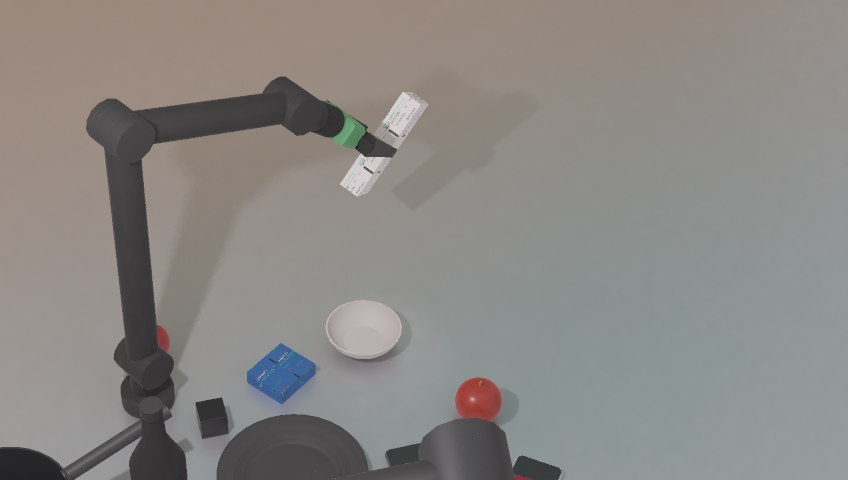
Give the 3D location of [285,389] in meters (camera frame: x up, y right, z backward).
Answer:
(-0.233, -0.216, -2.370)

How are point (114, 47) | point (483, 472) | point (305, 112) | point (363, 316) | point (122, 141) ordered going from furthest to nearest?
point (114, 47)
point (363, 316)
point (305, 112)
point (122, 141)
point (483, 472)

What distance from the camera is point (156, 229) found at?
104.96 inches

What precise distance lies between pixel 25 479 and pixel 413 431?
0.584m

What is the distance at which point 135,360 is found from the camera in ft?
7.482

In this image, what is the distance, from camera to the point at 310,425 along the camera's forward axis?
2.335 m

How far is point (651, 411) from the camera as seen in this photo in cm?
240.6

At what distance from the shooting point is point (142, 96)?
294.2cm

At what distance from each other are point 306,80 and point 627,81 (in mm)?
642

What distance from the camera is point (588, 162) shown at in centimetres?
285.5

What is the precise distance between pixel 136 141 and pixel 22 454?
500 mm

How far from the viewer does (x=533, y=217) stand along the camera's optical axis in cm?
273.3

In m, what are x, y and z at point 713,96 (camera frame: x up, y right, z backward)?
(0.286, 0.576, -3.024)

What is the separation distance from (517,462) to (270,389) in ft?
1.320

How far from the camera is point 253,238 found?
2660 millimetres

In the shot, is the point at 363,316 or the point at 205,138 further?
the point at 205,138

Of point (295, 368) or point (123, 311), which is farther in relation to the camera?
point (295, 368)
